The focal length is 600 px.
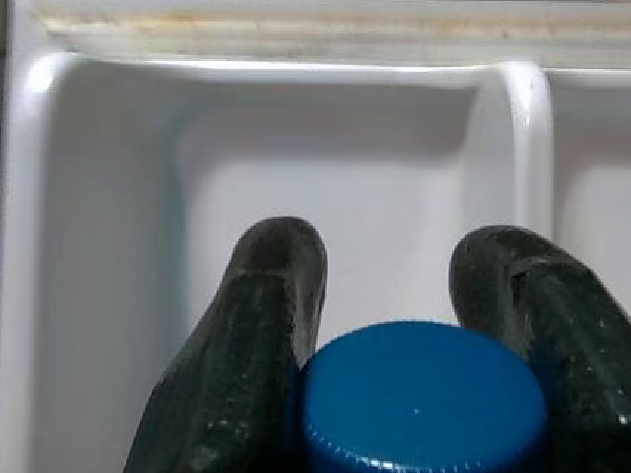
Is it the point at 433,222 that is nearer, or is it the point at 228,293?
the point at 228,293

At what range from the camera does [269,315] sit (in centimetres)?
6.8

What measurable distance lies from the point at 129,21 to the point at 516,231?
6.91 inches

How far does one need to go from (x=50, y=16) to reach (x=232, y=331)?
0.197 metres

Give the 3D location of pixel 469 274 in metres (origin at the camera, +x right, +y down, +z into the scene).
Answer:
(0.024, 0.006, 0.093)

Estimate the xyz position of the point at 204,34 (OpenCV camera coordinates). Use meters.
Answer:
(-0.040, -0.072, 0.212)

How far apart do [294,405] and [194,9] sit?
0.183m

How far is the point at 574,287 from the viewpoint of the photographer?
0.231 feet

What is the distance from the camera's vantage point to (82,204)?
199mm

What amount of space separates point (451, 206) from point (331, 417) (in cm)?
13.9

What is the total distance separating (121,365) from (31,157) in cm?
7.6

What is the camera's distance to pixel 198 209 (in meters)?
0.209

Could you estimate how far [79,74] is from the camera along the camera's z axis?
18.3cm

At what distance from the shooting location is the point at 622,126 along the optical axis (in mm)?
192

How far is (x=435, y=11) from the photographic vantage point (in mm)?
206

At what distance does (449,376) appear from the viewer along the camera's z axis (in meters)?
0.067

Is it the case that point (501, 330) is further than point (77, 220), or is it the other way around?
point (77, 220)

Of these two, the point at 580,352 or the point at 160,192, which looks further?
the point at 160,192

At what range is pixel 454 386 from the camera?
2.56 inches

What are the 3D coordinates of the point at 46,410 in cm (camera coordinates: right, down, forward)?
(-8.5, 5.5, 19.7)

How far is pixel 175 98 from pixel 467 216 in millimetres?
105
